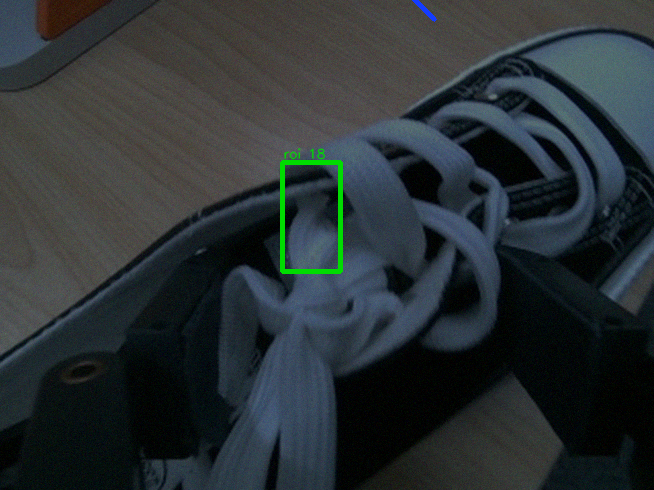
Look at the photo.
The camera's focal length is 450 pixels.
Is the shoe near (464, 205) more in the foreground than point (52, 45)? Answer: yes
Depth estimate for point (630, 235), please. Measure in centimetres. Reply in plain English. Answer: Relative to the camera, point (630, 235) sits at a depth of 12.8 cm.
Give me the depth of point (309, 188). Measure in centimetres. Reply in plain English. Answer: Point (309, 188) sits 9.1 cm from the camera.
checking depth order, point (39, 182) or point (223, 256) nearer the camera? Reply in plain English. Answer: The nearer to the camera, of point (39, 182) and point (223, 256), is point (223, 256).
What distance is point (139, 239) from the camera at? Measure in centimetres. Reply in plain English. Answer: The estimated depth of point (139, 239) from the camera is 16.9 cm.
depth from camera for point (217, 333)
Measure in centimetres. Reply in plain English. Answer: From where the picture was taken, point (217, 333) is about 8.6 cm away.
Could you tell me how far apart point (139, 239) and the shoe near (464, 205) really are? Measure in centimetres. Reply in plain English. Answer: Point (139, 239) and the shoe near (464, 205) are 12.6 cm apart.
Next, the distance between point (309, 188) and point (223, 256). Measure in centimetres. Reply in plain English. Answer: A straight line from point (309, 188) to point (223, 256) would be 2.3 cm long.
